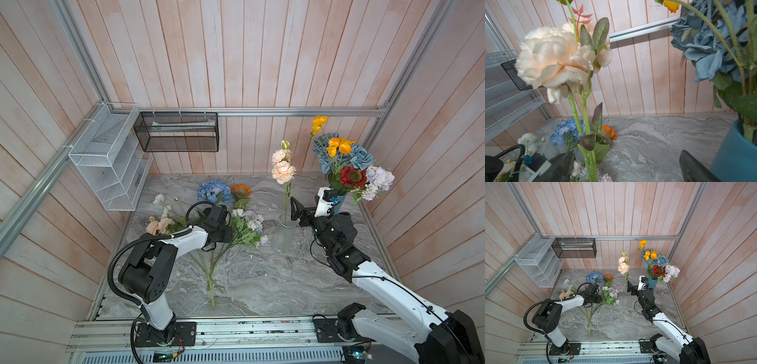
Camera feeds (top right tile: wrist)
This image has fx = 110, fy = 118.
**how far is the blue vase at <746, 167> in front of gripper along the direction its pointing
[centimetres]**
2.9 cm

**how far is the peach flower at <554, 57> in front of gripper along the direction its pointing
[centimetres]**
3.8 cm

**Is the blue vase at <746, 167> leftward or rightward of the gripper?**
right

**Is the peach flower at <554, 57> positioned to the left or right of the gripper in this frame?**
left

